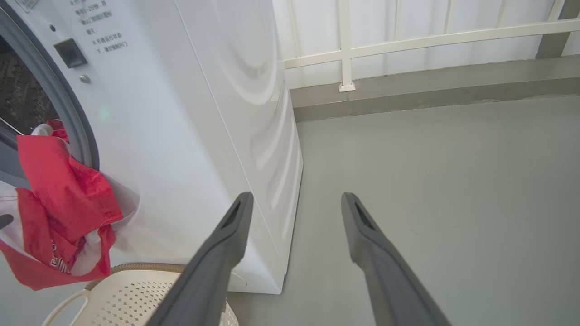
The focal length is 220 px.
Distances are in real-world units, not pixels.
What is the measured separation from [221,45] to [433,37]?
3.386 ft

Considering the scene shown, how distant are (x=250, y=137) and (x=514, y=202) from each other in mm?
639

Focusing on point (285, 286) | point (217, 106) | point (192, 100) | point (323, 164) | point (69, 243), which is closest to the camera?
point (192, 100)

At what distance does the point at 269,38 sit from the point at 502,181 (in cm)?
68.3

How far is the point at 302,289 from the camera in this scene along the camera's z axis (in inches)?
18.23

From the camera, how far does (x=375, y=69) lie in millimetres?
1129

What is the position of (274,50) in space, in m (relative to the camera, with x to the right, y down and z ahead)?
(-0.030, -0.290, 0.488)

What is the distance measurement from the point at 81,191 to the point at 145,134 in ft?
0.508

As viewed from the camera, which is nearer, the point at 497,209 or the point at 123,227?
the point at 123,227

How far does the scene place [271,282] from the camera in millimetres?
410

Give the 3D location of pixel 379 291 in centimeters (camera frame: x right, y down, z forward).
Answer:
(2.8, 3.3, 6.7)

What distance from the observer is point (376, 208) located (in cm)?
58.3

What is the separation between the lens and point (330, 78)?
44.77 inches

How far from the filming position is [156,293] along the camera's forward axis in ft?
1.512

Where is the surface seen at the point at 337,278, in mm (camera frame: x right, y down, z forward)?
(103, 204, 467)

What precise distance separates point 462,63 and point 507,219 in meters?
0.950

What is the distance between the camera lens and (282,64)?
0.564m

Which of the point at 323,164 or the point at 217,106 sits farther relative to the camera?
the point at 323,164

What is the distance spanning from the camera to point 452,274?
42.4 centimetres

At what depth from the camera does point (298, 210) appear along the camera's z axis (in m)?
0.630

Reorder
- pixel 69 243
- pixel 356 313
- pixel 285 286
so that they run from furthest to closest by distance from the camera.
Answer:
pixel 285 286 → pixel 356 313 → pixel 69 243

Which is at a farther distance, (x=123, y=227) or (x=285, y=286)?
(x=285, y=286)

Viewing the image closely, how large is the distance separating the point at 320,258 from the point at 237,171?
32.3cm
